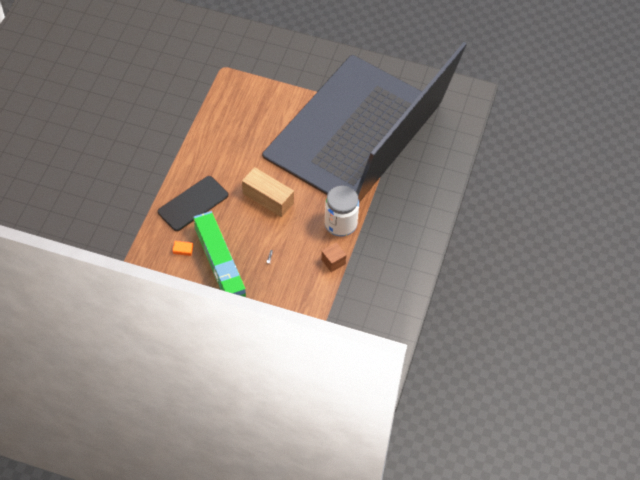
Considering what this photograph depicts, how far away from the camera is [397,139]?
2.497 metres

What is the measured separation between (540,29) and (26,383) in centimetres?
201.0

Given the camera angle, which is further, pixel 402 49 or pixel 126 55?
pixel 402 49

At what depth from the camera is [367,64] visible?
9.076 feet

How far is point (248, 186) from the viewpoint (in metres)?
2.537

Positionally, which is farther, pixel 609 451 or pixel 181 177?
pixel 609 451

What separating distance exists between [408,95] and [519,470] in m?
0.949

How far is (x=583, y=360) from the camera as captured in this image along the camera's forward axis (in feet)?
10.120

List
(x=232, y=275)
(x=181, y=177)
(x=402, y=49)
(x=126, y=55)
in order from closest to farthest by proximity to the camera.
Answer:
(x=232, y=275)
(x=181, y=177)
(x=126, y=55)
(x=402, y=49)

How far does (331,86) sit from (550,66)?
3.694ft

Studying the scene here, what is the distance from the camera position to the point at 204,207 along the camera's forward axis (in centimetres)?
254.5

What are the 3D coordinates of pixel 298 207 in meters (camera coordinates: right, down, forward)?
(-0.046, -0.069, 2.561)

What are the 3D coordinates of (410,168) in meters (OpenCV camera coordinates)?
(0.197, -0.156, 2.624)

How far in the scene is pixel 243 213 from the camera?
2549mm

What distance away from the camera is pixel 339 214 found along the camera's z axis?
2.456 m

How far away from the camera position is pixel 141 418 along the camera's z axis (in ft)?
7.934

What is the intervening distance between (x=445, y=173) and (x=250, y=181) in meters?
0.427

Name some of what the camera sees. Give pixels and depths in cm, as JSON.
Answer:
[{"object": "box", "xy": [218, 254], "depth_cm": 243.9}]
